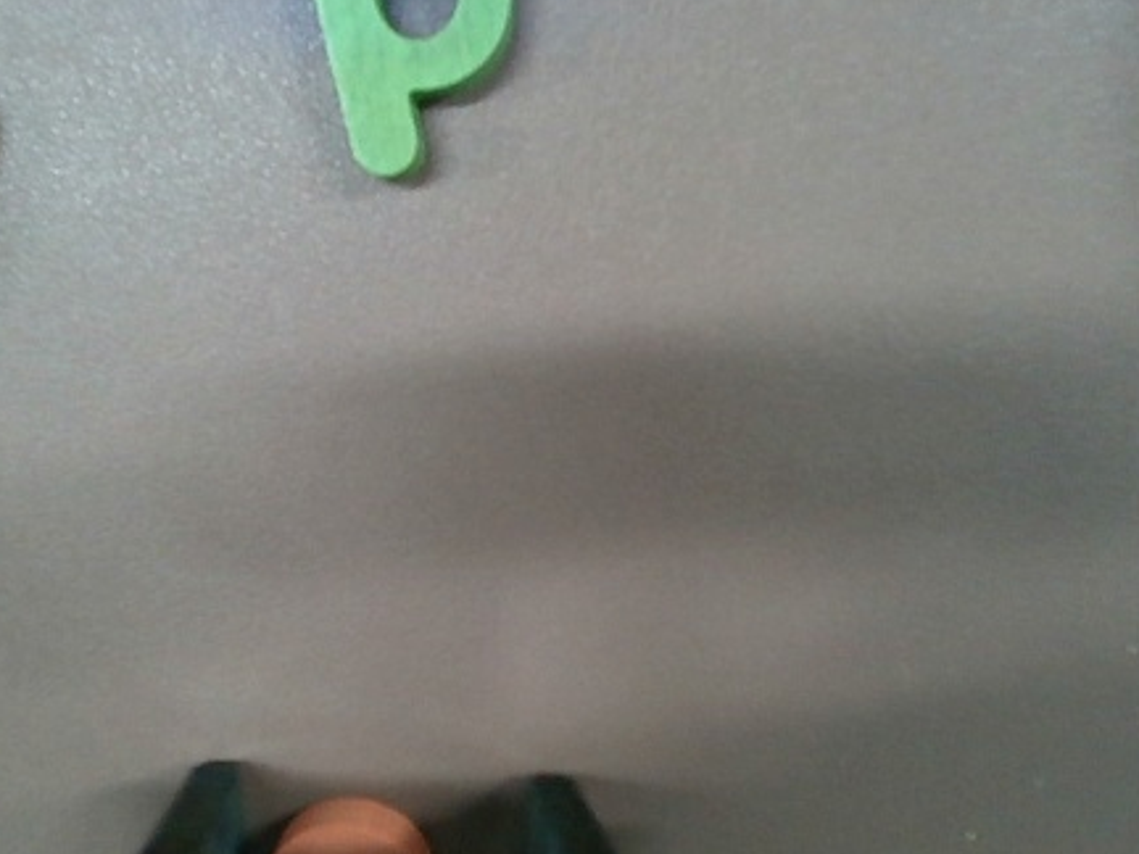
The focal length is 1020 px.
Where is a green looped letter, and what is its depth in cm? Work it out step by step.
Position in the image: (388, 72)
Opposite edges: (326, 50), (513, 4)
Apparent span = sqrt((513 - 326)**2 + (50 - 4)**2) = 193 px
Physical span ~ 2.4 cm
Depth = focal length * physical span / apparent span = 1020 * 2.4 / 193 = 12.7 cm
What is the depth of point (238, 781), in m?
0.153
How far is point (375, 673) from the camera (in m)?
0.149
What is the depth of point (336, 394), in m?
0.142
